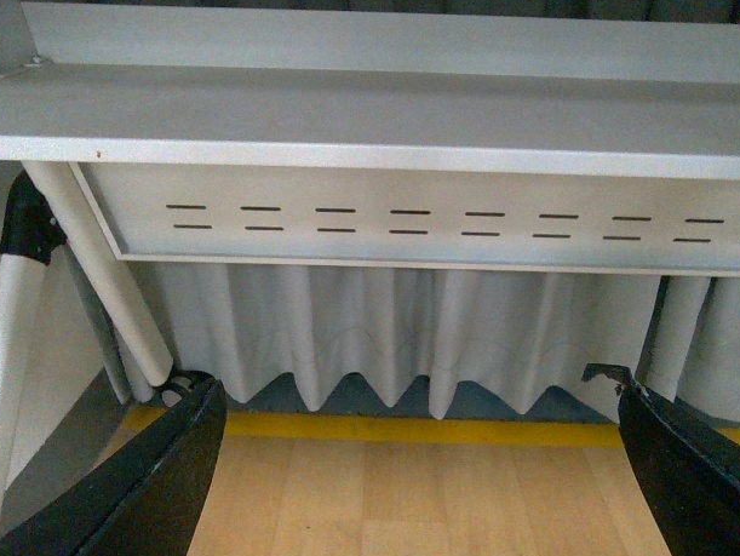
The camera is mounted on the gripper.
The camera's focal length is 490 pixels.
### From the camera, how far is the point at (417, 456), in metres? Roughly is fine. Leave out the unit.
0.78

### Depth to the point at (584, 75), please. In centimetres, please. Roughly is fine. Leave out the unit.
57

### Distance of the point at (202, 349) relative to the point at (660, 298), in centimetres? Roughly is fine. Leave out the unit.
73

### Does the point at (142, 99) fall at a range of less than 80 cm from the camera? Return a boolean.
True

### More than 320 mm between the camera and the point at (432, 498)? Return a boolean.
True

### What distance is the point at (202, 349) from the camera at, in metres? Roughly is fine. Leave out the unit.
0.81

